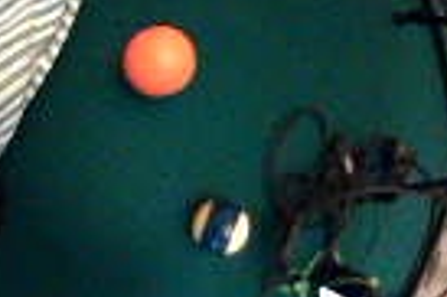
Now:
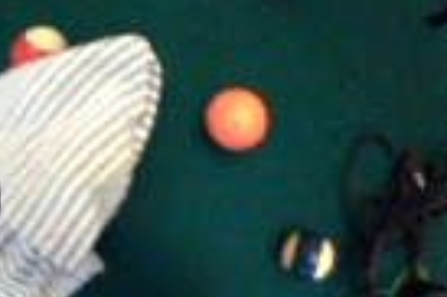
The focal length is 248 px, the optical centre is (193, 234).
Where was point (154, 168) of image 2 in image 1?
[61, 110]
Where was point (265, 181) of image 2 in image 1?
[185, 138]
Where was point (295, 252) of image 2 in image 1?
[207, 222]
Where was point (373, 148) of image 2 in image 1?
[307, 124]
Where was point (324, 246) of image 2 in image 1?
[240, 219]
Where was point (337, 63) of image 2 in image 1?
[289, 33]
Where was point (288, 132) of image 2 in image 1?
[220, 91]
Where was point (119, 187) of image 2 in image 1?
[3, 125]
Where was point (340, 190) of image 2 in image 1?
[265, 162]
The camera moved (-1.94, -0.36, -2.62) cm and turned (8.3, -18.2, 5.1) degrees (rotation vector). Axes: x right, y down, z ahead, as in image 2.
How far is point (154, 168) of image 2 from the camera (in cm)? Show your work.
Same point in image 1: (61, 110)
Lens distortion: too large to triangulate
Depth ≈ 23.9 cm
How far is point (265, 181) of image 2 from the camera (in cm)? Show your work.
Same point in image 1: (185, 138)
Lens distortion: small
Without the rotation = (185, 138) rotated by (-8.3, 18.2, -5.1) degrees = (257, 173)
Disparity in x = 257 − 265 = -8 px, too small to triangulate
Depth ≈ 26.2 cm
